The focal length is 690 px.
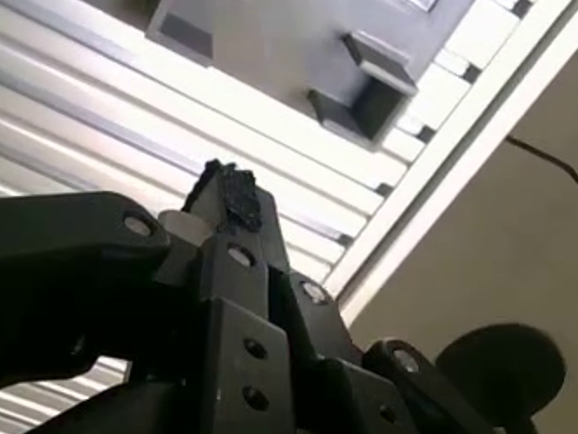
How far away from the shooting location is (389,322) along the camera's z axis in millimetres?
1516

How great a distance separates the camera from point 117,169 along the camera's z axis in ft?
1.249

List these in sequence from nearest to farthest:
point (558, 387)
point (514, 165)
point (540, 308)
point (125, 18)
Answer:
point (125, 18), point (514, 165), point (540, 308), point (558, 387)

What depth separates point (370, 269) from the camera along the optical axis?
0.438 metres

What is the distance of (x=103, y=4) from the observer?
1.082 feet

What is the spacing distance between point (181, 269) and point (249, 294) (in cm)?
1.3

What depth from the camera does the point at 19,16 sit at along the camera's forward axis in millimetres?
331

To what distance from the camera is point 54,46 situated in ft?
1.117

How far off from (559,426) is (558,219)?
63.2 cm

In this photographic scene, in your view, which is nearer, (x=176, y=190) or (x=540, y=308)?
(x=176, y=190)

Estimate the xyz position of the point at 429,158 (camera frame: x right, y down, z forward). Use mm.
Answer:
(79, -33, 402)

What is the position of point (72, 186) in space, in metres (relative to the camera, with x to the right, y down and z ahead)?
(-0.124, -0.018, 0.382)

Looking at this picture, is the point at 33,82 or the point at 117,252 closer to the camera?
the point at 117,252

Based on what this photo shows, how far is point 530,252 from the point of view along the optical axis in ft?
4.807

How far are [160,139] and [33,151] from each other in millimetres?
71

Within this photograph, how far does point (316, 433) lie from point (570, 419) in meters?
1.865

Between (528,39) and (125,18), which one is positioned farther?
(528,39)

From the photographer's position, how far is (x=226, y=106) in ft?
1.213

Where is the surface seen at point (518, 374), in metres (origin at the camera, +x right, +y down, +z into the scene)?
(0.527, 0.365, 1.650)

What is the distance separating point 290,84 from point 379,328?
3.998ft

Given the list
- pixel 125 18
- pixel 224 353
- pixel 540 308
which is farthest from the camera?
pixel 540 308

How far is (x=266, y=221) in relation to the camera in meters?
0.145

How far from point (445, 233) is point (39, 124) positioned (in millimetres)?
1142
